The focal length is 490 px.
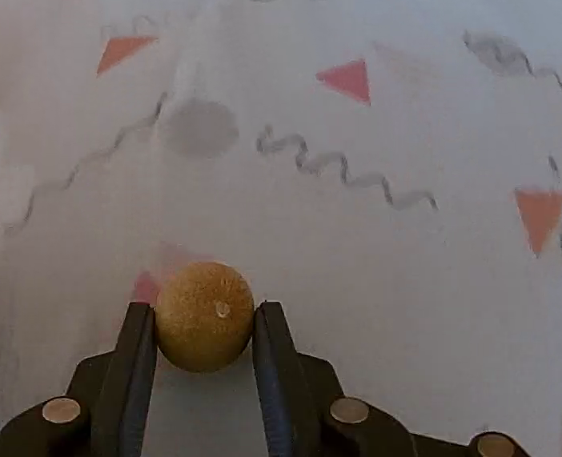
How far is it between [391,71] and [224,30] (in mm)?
78

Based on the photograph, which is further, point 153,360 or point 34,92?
point 34,92

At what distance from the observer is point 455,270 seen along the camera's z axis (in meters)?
0.146

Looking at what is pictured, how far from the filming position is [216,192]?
0.162 metres

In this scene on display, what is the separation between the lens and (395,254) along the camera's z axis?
14.9 centimetres

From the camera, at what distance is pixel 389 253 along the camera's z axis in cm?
15.0

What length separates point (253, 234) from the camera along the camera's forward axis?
0.500 feet

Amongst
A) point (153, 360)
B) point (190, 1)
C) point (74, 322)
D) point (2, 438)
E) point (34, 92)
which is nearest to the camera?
point (2, 438)

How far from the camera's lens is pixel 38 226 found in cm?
15.0

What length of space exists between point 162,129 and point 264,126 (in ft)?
0.125

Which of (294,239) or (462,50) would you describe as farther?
(462,50)

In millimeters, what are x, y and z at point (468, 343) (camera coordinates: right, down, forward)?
(55, 34, 133)

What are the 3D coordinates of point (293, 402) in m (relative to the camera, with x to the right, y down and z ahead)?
(0.003, 0.031, 0.084)

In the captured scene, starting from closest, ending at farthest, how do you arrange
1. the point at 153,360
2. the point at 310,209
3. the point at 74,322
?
the point at 153,360 → the point at 74,322 → the point at 310,209

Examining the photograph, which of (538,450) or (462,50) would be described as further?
(462,50)

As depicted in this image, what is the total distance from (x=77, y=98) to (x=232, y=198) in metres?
0.084

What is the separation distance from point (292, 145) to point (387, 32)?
0.278 ft

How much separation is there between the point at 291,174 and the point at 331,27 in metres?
0.089

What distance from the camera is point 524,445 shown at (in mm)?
115

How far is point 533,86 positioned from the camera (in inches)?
7.63

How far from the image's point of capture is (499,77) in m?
0.196

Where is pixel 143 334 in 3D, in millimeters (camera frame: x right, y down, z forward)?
(-29, 23, 103)

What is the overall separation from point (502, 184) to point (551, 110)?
5.5 centimetres
